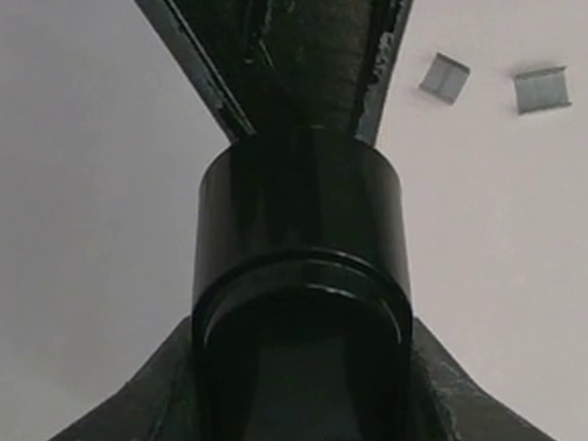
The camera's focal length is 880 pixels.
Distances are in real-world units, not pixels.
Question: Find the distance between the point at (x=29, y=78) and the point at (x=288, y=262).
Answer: 0.252 metres.

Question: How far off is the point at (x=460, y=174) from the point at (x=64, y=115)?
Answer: 0.146 metres.

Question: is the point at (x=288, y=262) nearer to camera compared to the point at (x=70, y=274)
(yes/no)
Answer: Yes.

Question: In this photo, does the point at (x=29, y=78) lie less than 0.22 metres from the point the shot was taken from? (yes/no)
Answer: No.

